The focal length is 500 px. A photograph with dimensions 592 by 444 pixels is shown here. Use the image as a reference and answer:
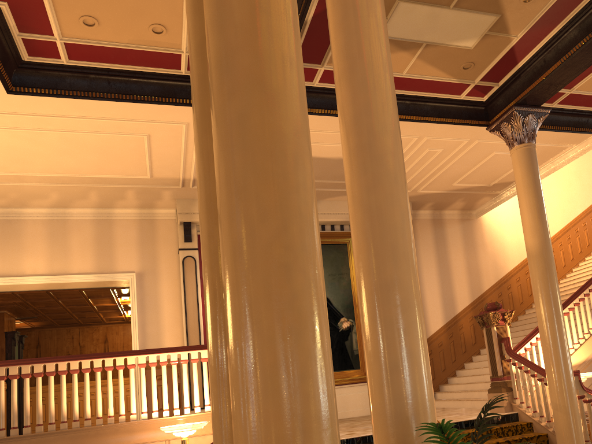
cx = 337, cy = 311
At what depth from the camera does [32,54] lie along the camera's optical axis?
550 cm

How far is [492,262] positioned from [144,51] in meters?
9.79

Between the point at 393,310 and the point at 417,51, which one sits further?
the point at 417,51

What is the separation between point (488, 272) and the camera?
42.4ft

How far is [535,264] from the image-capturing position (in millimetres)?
7100

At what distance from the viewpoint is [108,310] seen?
42.2ft

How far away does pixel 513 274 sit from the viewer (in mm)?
13137

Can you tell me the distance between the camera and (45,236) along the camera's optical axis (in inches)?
387

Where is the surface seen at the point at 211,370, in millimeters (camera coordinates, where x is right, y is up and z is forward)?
(-584, -282, 2390)

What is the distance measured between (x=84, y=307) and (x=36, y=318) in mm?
1599

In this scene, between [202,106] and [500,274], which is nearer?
[202,106]

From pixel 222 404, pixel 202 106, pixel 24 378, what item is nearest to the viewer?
pixel 222 404

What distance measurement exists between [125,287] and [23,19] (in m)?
6.30

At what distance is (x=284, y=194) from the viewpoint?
5.38ft

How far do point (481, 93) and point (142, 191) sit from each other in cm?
628

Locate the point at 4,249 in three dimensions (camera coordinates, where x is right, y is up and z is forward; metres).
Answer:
(-6.32, 1.18, 9.57)

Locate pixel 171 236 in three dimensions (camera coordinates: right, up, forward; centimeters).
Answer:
(-347, 158, 1059)

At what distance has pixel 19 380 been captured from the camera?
11885 millimetres

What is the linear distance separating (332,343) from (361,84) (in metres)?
8.44

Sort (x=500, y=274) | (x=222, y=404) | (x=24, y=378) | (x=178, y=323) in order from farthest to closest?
(x=500, y=274) > (x=178, y=323) > (x=24, y=378) > (x=222, y=404)

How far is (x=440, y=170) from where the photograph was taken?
33.6 feet

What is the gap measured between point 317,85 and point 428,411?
17.7 feet

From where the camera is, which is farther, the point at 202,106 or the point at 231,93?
the point at 202,106
